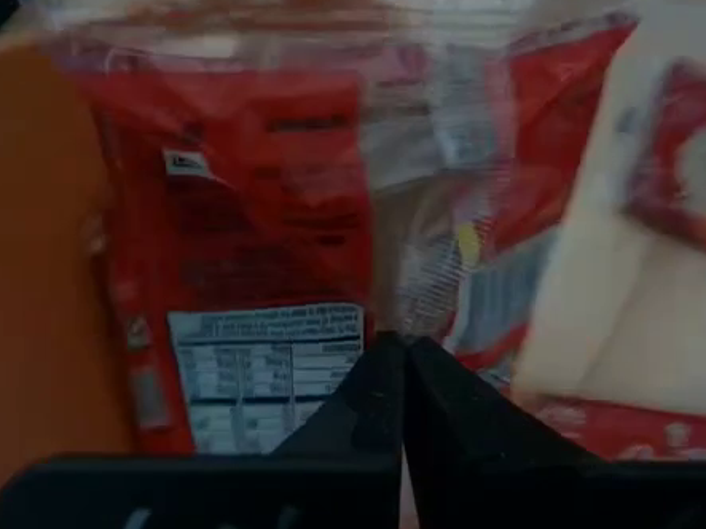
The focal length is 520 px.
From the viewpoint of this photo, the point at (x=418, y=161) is 0.11 metres away.
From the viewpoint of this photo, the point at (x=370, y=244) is 0.11 metres away.
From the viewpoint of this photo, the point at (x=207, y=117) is 0.11 metres away.
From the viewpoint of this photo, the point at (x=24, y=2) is 0.26 metres away.
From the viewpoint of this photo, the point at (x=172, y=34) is 0.11 metres away.
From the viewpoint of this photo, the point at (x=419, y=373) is 0.08 metres away.
